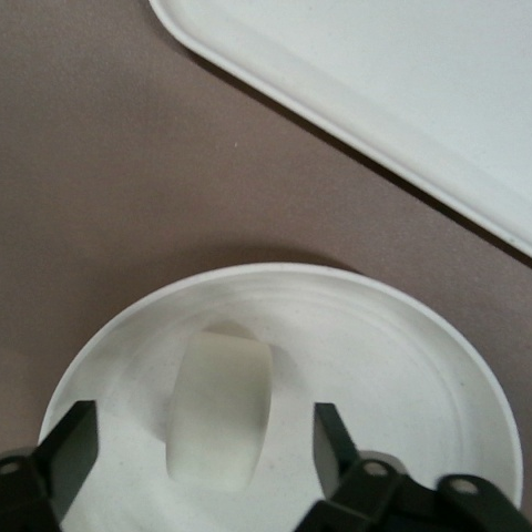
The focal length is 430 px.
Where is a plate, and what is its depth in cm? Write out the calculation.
Position in the image: (357, 346)
Opposite edges: (43, 423), (490, 371)
Span in pixels = √((490 - 43)² + (423 - 371)²) = 450 px
Real span ≈ 17.4 cm
Depth = focal length × real span / span in pixels = 430 × 17.4 / 450 = 16.6 cm
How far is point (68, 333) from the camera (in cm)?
18.9
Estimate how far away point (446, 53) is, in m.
0.155
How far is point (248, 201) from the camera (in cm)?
17.4
